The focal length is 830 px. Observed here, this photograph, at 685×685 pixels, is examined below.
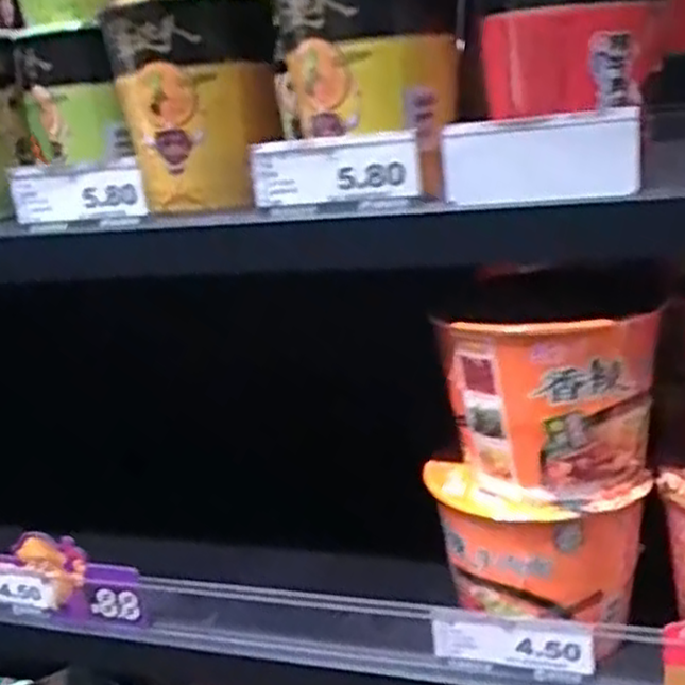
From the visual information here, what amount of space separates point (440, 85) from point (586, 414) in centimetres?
18.6

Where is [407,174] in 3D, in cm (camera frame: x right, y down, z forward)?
(3.3, -8.5, 41.6)

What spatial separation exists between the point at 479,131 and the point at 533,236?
0.591 ft

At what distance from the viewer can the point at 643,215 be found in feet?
1.844

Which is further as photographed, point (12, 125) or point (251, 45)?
point (12, 125)

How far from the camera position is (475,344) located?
44.0 centimetres

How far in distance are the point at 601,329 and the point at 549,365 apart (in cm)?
3.2

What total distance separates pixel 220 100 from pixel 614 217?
10.84 inches

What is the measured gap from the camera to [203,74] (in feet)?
1.440

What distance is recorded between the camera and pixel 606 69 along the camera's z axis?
0.379m

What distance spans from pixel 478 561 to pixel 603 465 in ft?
0.303

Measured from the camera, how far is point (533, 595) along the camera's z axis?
0.465m

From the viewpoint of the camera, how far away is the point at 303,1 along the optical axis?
40.9cm

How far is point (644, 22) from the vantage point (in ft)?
1.233

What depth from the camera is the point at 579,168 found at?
1.273 ft

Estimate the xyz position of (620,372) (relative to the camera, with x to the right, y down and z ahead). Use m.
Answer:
(0.145, 0.016, 0.428)

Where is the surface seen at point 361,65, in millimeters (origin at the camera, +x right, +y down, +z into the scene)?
(9, -136, 407)

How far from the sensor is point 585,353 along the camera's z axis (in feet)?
1.365

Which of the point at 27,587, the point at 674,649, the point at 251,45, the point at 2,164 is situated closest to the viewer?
the point at 674,649

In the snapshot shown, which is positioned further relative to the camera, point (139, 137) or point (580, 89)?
point (139, 137)

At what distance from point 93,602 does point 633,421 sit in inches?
15.61

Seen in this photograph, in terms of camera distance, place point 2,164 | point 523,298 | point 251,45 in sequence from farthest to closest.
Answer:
point 523,298 → point 2,164 → point 251,45

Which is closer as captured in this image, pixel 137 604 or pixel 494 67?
pixel 494 67
